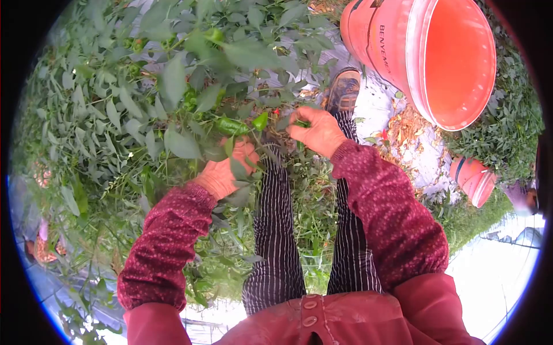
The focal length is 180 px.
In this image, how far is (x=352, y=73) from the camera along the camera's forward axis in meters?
0.390

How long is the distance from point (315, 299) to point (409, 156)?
824mm

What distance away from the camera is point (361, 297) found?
15.9cm

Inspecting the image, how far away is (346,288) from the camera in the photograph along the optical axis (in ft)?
0.984

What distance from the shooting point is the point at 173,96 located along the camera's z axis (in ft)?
0.480

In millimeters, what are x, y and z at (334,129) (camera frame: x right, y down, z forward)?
(90, -74, 276)

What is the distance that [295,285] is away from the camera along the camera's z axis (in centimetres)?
38.0

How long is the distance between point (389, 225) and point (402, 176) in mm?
78

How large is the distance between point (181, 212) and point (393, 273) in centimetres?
30.6

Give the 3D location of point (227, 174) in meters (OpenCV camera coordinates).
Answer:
(-0.087, 0.001, 0.292)

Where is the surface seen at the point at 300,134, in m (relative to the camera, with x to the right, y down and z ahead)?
(0.036, -0.066, 0.294)

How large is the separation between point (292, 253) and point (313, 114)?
1.124 feet

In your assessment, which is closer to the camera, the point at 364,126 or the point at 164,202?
the point at 164,202

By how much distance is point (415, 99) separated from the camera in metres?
0.209

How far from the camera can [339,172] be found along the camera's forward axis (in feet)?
0.831

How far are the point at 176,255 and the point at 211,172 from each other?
0.153 m

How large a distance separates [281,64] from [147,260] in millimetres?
450

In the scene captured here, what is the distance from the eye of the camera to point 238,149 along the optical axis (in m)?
0.304

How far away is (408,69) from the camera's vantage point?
17.4 cm
